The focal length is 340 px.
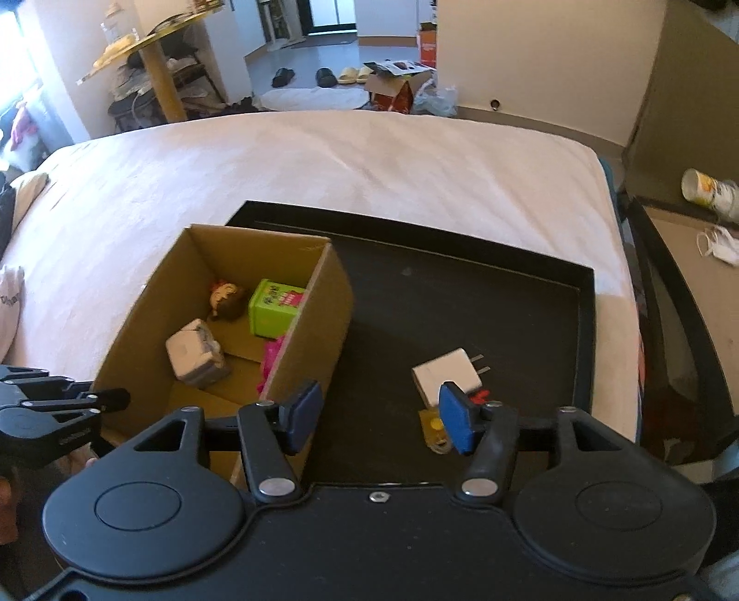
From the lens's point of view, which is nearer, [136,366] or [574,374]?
[136,366]

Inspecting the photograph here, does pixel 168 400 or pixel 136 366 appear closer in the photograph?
pixel 136 366

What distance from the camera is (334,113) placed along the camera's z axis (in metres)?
0.55

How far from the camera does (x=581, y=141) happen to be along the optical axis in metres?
1.21

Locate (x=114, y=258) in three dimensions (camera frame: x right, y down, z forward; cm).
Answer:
(-40.5, -7.7, 40.6)

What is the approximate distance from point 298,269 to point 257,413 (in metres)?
0.20

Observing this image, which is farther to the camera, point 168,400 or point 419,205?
point 419,205

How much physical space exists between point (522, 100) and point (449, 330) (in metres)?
1.37

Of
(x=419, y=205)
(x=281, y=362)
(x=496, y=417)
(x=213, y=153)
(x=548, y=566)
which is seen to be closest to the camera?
(x=548, y=566)

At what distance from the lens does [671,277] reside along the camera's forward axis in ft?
1.04

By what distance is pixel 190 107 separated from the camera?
1.34 meters

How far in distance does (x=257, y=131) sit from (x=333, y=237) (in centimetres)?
35.2

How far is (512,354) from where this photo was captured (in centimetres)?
28.9

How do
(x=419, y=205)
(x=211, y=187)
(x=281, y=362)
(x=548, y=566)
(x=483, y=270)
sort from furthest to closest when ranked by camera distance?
(x=211, y=187) → (x=419, y=205) → (x=483, y=270) → (x=281, y=362) → (x=548, y=566)

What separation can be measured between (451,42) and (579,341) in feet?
4.40

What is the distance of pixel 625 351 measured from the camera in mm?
267

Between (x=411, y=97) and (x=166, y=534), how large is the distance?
61.21 inches

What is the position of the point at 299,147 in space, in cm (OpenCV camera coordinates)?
(-12.9, -26.0, 50.2)

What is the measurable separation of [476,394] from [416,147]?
374 millimetres

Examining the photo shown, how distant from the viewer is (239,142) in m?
0.54

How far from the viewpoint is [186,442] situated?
0.220 ft

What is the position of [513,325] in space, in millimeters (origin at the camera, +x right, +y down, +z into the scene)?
(125, 16, 304)

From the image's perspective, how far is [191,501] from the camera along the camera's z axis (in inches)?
1.87
